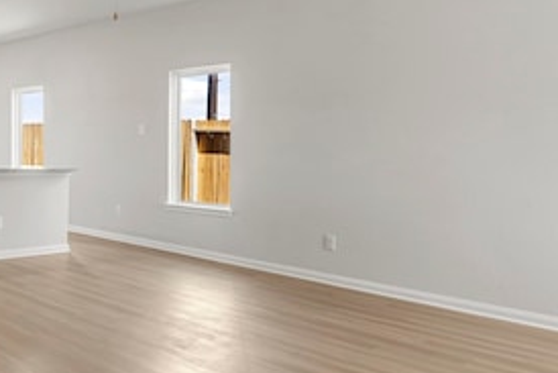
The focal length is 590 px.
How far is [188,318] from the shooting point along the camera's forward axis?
3.78m

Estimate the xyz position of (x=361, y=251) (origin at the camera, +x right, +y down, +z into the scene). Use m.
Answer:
(0.61, 0.53, 5.13)

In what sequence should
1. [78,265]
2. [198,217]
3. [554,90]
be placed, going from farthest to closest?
[198,217] → [78,265] → [554,90]

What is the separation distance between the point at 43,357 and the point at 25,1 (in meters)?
4.40

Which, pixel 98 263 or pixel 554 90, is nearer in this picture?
pixel 554 90

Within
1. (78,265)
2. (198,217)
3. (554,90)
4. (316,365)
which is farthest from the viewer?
(198,217)

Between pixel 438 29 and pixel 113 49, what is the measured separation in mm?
3717

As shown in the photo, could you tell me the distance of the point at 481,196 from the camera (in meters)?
4.64

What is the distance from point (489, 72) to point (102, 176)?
435 centimetres

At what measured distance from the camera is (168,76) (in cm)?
630

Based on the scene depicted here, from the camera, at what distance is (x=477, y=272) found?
465 centimetres

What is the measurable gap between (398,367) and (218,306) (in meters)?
1.36

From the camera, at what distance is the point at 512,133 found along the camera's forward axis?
4519 millimetres

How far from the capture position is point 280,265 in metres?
5.56

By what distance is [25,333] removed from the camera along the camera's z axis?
3.17m

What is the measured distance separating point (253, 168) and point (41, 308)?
2.61 metres

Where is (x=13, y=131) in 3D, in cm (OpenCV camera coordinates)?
(-386, -81, 794)

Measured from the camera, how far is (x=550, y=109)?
438cm

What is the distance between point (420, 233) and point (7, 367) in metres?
3.27

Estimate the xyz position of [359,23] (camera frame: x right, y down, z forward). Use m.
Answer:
(0.60, -1.33, 5.10)

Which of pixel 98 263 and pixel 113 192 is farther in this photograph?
pixel 113 192

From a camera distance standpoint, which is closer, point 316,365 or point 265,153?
point 316,365

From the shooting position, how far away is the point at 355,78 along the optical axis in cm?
514
